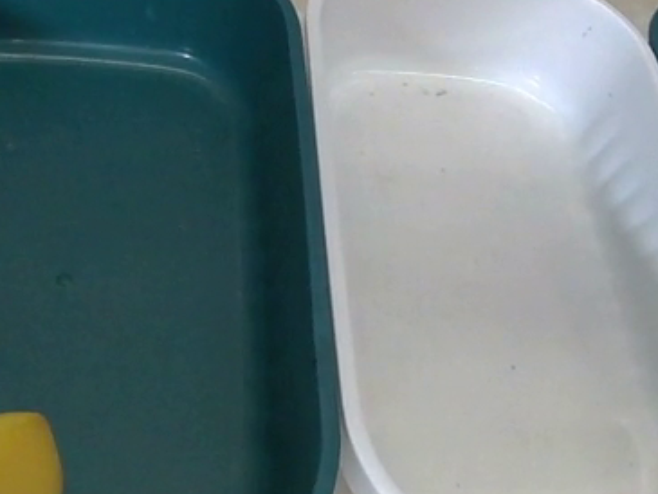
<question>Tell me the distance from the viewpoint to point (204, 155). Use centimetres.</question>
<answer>30.8 centimetres from the camera.</answer>
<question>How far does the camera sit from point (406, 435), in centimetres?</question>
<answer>27.1 centimetres.</answer>
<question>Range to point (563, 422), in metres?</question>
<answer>Looks like 0.285 metres.</answer>
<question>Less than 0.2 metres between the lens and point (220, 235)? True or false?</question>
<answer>False</answer>
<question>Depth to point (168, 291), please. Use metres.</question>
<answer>About 0.277 metres.</answer>
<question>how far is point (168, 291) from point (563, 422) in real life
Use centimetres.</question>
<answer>Around 16.5 centimetres, point to point.</answer>
